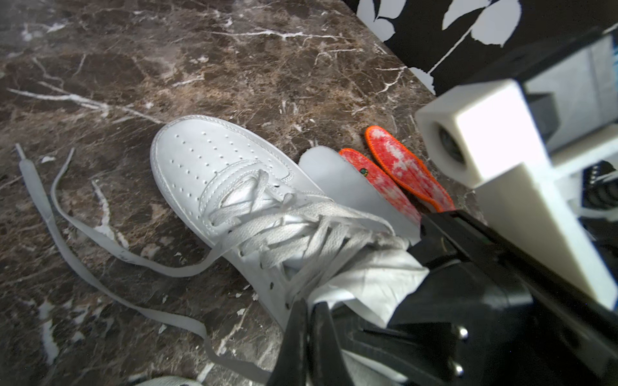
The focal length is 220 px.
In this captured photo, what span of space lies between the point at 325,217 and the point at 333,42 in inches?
17.23

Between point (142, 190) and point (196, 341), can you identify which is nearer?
point (196, 341)

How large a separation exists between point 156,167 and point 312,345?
16.9cm

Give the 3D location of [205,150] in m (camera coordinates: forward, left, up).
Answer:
(0.173, 0.078, 0.027)

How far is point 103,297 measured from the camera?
0.540 ft

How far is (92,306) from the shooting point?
0.16 m

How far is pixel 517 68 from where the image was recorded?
61 mm

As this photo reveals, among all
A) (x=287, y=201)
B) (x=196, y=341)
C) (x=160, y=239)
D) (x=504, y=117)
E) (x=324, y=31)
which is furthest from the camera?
(x=324, y=31)

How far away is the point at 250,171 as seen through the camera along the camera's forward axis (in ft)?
0.54

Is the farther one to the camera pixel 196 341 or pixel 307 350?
pixel 196 341

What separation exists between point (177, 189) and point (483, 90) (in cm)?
17.8

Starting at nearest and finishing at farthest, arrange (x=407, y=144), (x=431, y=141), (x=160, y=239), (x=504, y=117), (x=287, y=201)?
(x=504, y=117) → (x=431, y=141) → (x=287, y=201) → (x=160, y=239) → (x=407, y=144)

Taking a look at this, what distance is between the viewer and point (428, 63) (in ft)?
1.79

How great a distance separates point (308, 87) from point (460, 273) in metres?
0.33

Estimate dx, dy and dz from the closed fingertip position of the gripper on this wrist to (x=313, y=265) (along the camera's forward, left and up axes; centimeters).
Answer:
(0.9, -0.5, 1.5)

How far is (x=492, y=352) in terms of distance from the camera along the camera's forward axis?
0.273 ft

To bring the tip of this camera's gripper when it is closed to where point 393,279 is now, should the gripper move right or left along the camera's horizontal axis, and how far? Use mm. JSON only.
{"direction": "right", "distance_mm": 38}

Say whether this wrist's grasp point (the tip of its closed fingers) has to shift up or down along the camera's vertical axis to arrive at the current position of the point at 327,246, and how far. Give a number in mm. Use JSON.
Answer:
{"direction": "up", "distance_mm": 23}

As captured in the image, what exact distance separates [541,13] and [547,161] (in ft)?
1.83

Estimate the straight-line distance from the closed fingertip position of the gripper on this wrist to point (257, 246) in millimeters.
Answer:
41

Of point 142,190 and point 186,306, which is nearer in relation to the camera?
point 186,306

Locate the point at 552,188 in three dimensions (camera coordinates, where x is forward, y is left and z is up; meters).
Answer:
(0.067, -0.077, -0.001)

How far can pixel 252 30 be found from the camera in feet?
1.21

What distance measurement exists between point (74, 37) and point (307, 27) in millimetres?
357

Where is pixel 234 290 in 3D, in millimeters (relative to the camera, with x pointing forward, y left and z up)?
(195, 62, -87)

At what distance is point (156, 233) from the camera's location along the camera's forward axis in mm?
194

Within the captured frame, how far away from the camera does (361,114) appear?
36.8cm
